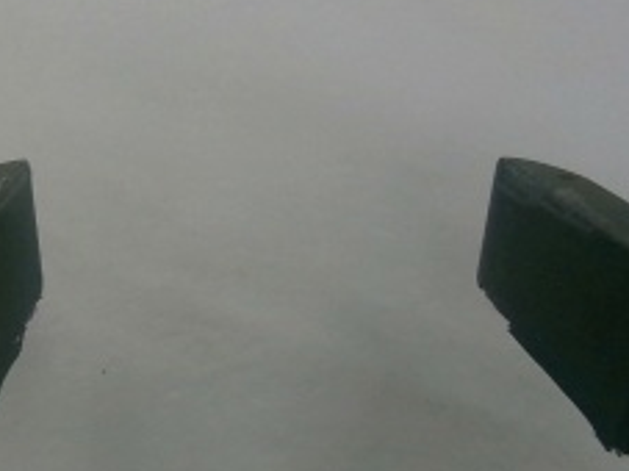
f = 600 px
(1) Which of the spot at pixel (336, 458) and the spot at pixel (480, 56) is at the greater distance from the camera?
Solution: spot at pixel (480, 56)
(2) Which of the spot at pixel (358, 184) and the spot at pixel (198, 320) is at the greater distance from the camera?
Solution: spot at pixel (358, 184)
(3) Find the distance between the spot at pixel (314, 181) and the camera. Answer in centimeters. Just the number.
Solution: 14.1
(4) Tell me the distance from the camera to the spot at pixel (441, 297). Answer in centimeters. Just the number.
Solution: 13.3
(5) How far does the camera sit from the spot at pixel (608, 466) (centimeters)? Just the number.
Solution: 12.3
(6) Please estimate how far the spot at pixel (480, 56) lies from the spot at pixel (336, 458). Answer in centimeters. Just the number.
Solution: 11.1
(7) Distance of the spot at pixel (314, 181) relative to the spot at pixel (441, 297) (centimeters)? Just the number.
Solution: 3.8
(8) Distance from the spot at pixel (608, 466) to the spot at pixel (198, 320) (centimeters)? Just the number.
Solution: 8.1
